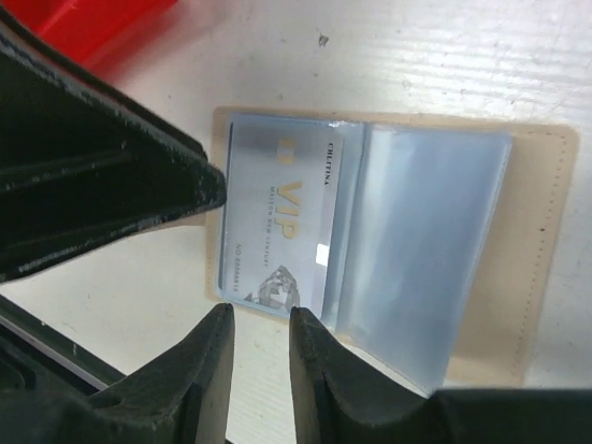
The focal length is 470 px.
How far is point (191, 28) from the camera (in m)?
0.241
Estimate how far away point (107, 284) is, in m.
0.311
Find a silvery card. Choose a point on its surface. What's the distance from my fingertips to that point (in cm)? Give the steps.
Where the fingertips would meet: pixel (259, 314), depth ≈ 14.9 cm
Silvery card: pixel (284, 151), depth ≈ 22.0 cm
Forward = object depth − fingertip depth = 22.0 − 14.9 = 7.1 cm
Right of the fingertips ≈ 1.0 cm
Down from the fingertips ≈ -6.8 cm
Distance = √(forward² + right² + down²) = √(7.1² + 1.0² + (-6.8)²) = 9.9 cm
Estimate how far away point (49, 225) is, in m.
0.136
